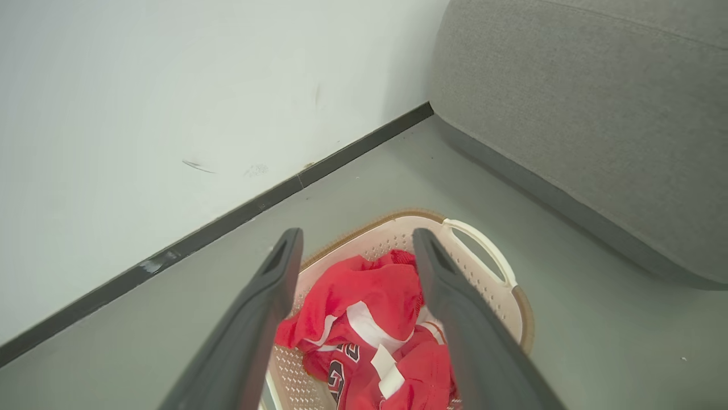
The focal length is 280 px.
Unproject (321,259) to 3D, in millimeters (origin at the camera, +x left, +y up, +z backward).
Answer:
(60, -58, -381)

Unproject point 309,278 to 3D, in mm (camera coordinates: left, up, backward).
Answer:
(77, -85, -384)

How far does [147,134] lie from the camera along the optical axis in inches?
16.69

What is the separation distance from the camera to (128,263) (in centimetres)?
54.4

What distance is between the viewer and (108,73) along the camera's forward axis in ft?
1.156

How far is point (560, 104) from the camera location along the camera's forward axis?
359mm

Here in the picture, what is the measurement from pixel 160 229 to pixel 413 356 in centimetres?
53.9

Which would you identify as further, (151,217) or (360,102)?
(360,102)

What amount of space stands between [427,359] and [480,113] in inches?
16.12

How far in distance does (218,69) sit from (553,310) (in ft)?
2.148

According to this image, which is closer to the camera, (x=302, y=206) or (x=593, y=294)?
(x=593, y=294)

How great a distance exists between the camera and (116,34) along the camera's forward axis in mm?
333

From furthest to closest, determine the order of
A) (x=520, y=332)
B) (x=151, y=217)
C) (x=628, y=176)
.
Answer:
(x=151, y=217)
(x=628, y=176)
(x=520, y=332)

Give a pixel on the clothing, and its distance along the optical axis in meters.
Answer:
(372, 298), 0.318 meters

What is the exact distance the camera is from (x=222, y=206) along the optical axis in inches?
23.14

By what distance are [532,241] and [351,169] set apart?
0.425 meters

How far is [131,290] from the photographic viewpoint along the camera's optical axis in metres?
0.575

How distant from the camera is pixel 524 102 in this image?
400 millimetres
